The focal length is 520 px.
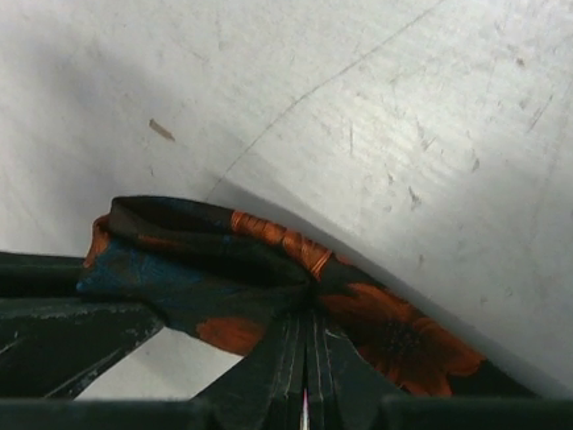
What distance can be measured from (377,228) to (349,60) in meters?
0.044

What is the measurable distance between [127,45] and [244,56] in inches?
1.93

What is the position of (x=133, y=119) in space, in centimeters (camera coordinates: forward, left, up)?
(18.3, 5.3, 3.3)

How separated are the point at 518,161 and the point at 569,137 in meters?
0.011

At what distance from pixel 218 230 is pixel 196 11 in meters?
0.063

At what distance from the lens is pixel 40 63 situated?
0.204 metres

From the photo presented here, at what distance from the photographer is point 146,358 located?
230 mm

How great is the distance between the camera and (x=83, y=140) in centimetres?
20.4

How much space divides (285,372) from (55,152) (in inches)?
6.55

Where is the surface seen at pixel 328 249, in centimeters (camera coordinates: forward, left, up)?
(14.4, -1.2, -1.0)

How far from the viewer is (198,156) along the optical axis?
170 millimetres

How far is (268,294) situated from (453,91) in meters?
0.068

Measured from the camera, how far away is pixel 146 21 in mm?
164

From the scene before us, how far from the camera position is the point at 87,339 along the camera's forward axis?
0.493 ft

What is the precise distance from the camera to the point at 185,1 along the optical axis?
0.153 m

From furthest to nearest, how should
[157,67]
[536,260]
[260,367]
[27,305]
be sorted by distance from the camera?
[157,67]
[27,305]
[536,260]
[260,367]

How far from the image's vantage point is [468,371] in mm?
128

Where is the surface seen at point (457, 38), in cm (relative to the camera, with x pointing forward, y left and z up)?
(11.2, -3.7, 3.8)

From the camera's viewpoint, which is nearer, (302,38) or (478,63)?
(478,63)

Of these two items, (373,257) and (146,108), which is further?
(146,108)

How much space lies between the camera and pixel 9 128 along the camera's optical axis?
0.233 metres

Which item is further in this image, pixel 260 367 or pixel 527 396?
pixel 527 396

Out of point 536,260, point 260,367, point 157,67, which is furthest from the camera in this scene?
point 157,67
